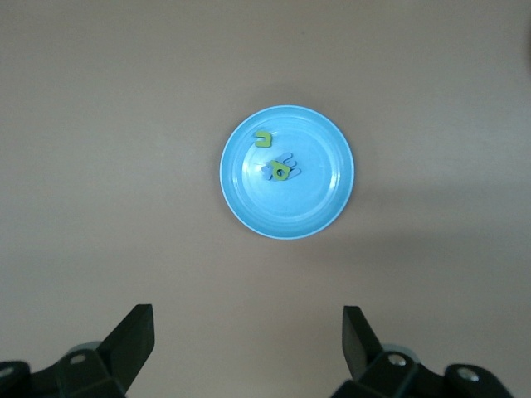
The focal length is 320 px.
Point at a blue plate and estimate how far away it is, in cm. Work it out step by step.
Location: (286, 167)
Edges: (287, 105), (287, 239)
Apparent size = 239 - 105 = 134 px
Physical size: about 19.9 cm
Depth = focal length * physical size / apparent size = 320 * 19.9 / 134 = 47.5 cm
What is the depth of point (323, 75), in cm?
48.8
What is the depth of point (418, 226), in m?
0.501
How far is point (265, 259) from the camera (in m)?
0.515
